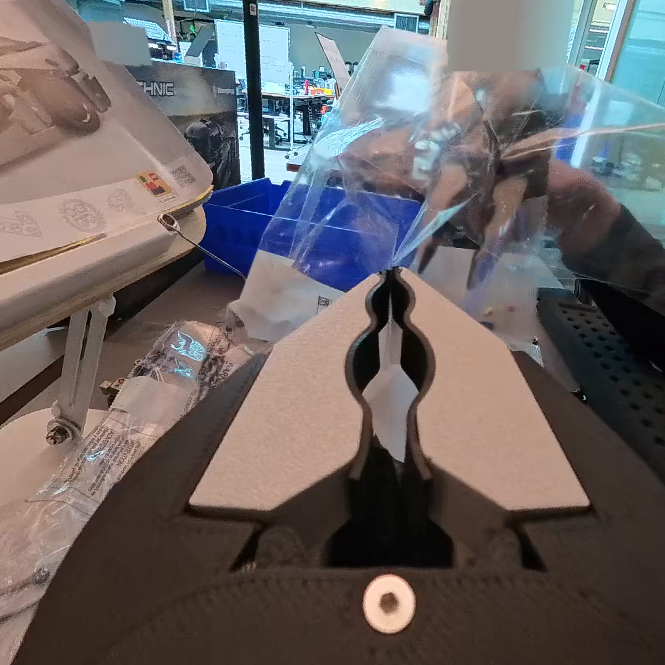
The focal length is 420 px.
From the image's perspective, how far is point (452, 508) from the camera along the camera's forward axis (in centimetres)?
6.8

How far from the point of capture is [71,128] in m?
0.246

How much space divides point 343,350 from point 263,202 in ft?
2.287

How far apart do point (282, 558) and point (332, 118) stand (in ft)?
0.570

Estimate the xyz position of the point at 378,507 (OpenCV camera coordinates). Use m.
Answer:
(0.033, 0.114, 0.277)

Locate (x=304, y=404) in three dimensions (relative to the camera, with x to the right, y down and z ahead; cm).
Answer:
(-0.5, 1.4, 8.4)

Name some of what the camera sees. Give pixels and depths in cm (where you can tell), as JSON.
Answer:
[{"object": "blue bin", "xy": [246, 206]}, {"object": "clear plastic bag", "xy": [514, 163]}, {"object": "instruction booklet", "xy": [5, 121], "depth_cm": 21.9}]

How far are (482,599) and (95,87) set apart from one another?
326 millimetres

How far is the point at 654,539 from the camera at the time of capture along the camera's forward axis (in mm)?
54

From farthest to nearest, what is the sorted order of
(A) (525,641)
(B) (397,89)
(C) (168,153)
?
(C) (168,153) > (B) (397,89) > (A) (525,641)

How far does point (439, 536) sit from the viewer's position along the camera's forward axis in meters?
0.261

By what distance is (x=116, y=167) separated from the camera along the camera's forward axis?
256mm

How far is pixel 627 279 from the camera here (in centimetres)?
23.2

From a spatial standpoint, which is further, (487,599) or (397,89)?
(397,89)

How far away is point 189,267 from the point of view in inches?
25.12

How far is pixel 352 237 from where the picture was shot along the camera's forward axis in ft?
0.504

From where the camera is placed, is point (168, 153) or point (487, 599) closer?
point (487, 599)

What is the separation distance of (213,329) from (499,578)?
16.53 inches
